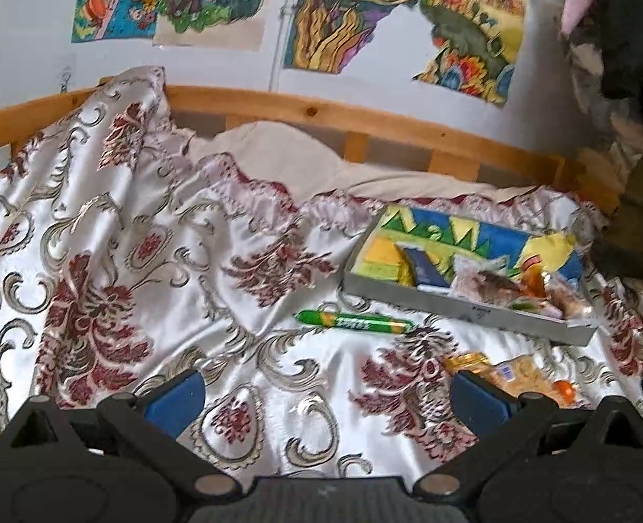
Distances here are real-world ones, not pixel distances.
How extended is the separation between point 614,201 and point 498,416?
0.796m

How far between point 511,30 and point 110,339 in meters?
0.970

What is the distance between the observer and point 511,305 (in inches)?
17.07

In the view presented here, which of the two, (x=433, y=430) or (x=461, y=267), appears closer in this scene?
(x=433, y=430)

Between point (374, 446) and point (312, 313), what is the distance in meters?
0.185

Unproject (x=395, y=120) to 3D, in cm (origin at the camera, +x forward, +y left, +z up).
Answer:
(76.3, -15.4, 29.7)

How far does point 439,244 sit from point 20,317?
1.962 feet

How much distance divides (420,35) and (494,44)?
0.181 meters

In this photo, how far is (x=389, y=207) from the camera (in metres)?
0.691

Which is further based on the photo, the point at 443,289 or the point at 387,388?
the point at 443,289

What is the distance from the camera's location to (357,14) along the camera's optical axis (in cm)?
70.8

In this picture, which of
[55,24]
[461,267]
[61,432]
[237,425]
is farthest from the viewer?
[55,24]

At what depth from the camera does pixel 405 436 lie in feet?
1.004

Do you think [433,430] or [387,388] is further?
[387,388]

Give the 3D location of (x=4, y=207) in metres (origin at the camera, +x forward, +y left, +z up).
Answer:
(0.327, 0.364, 0.068)

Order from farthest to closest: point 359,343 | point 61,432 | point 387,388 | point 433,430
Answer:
point 359,343 > point 387,388 > point 433,430 > point 61,432

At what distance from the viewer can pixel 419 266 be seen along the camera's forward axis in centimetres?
51.6

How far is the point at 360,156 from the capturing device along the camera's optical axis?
799 millimetres

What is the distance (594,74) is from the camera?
1.870 ft

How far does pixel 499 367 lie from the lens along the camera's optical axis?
358mm

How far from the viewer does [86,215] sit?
1.183 ft

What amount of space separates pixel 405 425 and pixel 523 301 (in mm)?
229

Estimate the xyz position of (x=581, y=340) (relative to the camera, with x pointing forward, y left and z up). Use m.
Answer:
(0.411, -0.340, -0.099)
